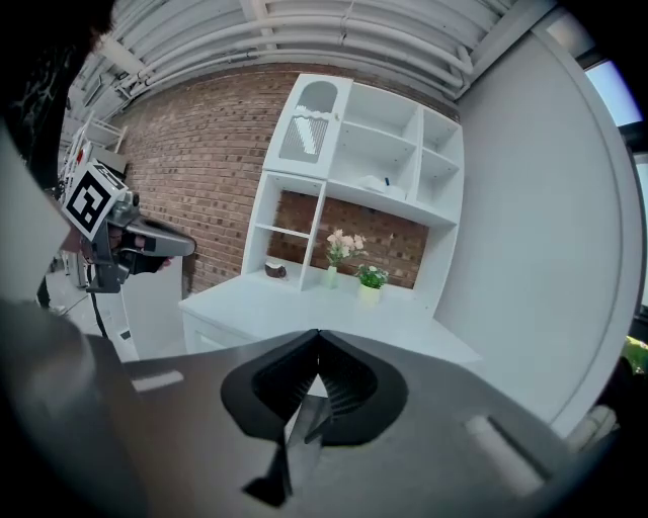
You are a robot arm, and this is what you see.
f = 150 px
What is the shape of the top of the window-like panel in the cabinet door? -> Arched
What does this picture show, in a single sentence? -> The picture shows a gripper's view of a white shelving unit with a counter, decorated with plants and set against a brick wall.
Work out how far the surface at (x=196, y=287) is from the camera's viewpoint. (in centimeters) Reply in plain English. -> Relative to the camera, the surface at (x=196, y=287) sits at a depth of 100.5 centimetres.
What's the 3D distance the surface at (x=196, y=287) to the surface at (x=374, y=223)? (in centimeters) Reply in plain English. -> As the crow flies, the surface at (x=196, y=287) to the surface at (x=374, y=223) is 140.5 centimetres.
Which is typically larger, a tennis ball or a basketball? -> A basketball
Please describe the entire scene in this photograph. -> A wide-angle view shows a white hutch with open shelves and a counter, standing in front of a brick wall, with flowers and a green plant on the counter. A dark gripper occupies the foreground, and another device bearing a black-and-white square marker is visible at the left. White pipes run along the ceiling, and a plain pale panel stands at the right.
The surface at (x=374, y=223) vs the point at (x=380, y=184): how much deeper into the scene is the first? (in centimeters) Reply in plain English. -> Along the optical axis, the surface at (x=374, y=223) is offset behind the point at (x=380, y=184) by 33.4 centimetres.
